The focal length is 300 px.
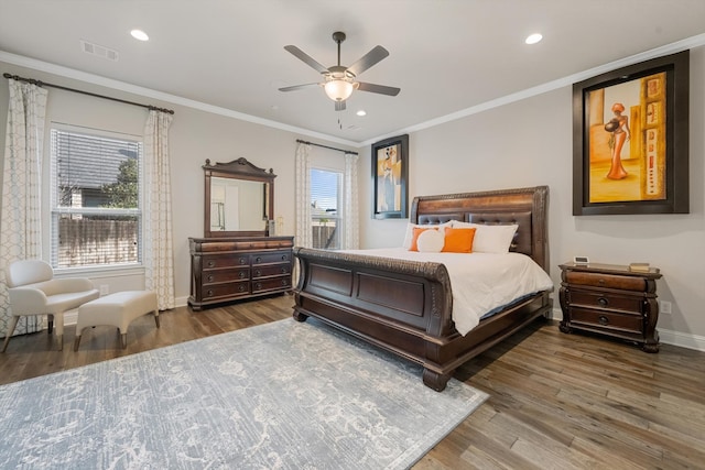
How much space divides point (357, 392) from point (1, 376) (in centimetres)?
281

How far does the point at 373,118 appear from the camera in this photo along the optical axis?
505 centimetres

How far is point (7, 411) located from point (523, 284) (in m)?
4.27

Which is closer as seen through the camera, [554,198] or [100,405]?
[100,405]

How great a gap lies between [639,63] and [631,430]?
3.56 meters

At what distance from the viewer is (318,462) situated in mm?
1521

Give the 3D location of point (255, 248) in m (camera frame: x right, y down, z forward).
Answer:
(-1.52, 0.21, 4.61)

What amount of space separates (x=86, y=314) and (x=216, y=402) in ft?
5.86

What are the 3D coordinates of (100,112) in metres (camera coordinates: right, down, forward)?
(-3.18, -1.54, 3.73)

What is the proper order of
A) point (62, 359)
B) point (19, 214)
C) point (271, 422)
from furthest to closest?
1. point (19, 214)
2. point (62, 359)
3. point (271, 422)

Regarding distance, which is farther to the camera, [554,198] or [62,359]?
[554,198]

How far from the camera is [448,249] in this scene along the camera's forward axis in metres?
3.84

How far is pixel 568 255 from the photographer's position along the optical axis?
369 cm

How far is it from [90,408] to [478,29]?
4246mm

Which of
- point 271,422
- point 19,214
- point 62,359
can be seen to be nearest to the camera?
point 271,422

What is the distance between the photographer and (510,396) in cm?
212

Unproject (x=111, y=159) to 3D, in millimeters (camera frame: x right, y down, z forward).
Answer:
(-3186, -1006, 3910)

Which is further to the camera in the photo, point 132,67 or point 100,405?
point 132,67

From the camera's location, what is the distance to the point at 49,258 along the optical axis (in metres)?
3.51

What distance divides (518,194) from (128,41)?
481 centimetres

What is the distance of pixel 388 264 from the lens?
8.17 ft

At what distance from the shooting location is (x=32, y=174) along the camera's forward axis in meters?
3.26

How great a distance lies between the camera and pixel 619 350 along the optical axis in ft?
9.46
